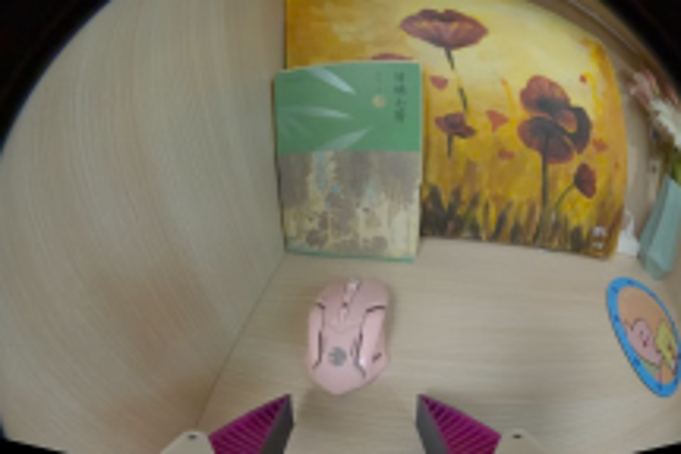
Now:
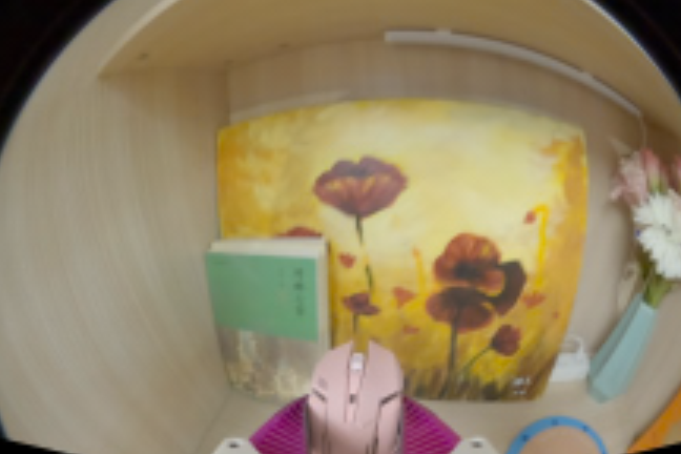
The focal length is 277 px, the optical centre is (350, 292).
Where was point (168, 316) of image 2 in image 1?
[230, 120]
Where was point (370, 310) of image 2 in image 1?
[465, 131]
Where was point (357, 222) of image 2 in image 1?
[447, 52]
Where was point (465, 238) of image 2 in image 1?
[540, 79]
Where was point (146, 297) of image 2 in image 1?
[211, 87]
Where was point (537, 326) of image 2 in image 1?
[606, 172]
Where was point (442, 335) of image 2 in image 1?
[535, 164]
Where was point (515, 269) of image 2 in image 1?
[582, 114]
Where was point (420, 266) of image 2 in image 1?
[509, 93]
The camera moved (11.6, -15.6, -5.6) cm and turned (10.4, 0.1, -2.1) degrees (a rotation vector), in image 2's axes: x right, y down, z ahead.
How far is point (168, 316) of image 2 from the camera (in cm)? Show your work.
In image 1: (230, 120)
Lens distortion: too large to triangulate
Depth by eye ~ 28.5 cm
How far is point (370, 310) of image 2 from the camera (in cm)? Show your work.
In image 1: (465, 131)
Lens distortion: too large to triangulate
Depth by eye ~ 34.9 cm
